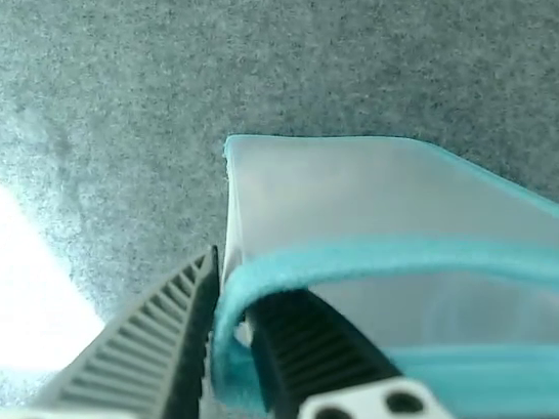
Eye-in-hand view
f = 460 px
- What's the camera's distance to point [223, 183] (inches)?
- Approx. 10.9 inches.
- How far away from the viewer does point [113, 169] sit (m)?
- Approx. 0.278 metres.
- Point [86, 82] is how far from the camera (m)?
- Approx. 0.282 metres.
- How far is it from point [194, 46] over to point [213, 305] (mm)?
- Approx. 209 millimetres.
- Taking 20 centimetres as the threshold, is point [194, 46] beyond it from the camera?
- Yep.
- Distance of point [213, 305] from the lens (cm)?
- Approx. 11.8 centimetres.
